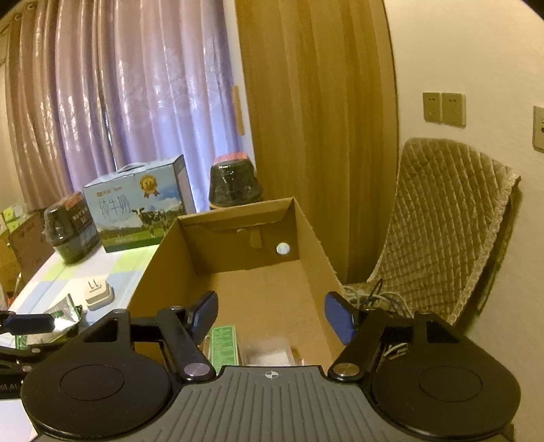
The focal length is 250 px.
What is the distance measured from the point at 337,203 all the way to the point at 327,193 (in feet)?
0.172

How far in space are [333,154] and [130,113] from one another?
124.8cm

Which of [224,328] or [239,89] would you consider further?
[239,89]

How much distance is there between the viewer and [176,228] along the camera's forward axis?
1.359 ft

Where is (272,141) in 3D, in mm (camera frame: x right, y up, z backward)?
(7, 273, -709)

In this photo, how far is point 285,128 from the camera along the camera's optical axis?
2.280ft

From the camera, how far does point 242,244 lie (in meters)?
0.455

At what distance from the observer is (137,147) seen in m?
1.340

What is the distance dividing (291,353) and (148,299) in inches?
7.39

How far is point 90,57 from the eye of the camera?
39.45 inches

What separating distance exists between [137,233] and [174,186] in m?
0.168

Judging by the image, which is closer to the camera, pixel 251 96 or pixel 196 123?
pixel 251 96

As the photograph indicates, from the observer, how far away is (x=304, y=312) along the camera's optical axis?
1.208 ft

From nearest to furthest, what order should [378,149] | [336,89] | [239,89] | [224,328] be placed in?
[224,328] → [336,89] → [378,149] → [239,89]

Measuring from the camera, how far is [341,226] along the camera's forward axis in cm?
87.6

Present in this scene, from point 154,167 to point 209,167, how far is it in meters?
0.950

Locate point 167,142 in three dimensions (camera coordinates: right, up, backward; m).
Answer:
(-0.613, 0.556, -1.369)

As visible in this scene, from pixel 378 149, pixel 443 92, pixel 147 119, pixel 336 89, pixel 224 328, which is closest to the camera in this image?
pixel 224 328

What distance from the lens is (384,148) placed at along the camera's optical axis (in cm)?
76.7

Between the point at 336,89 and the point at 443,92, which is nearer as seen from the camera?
the point at 443,92

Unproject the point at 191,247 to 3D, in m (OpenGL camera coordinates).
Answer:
(-0.144, -0.022, -0.450)

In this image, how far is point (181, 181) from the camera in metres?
0.582

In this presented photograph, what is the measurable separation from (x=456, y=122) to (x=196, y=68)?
4.369 feet
